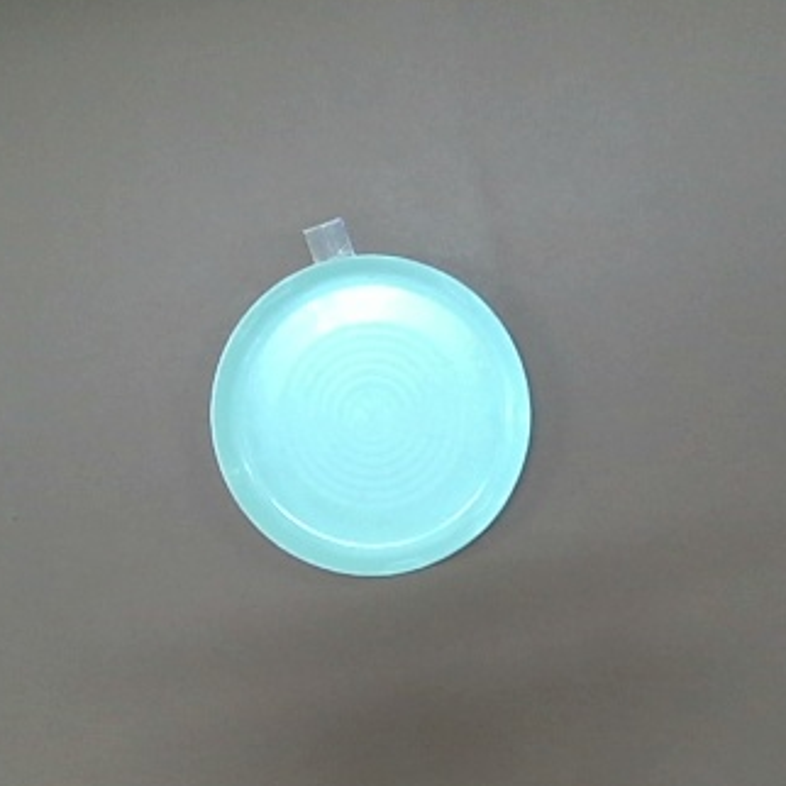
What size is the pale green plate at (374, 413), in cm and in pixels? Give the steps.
Physical size ≈ 18.9 cm
Opposite edges: (299, 560), (443, 272)
Size in pixels = √((443 - 299)² + (560 - 272)²) = 322 px
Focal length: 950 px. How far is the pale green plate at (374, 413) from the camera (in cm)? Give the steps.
Distance = focal length · physical size / size in pixels = 950 · 18.9 / 322 = 55.8 cm
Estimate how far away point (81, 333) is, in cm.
56.3
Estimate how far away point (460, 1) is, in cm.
53.5
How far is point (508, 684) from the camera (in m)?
0.574
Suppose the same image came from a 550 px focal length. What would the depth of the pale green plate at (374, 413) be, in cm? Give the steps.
Distance = focal length · physical size / size in pixels = 550 · 18.9 / 322 = 32.3 cm
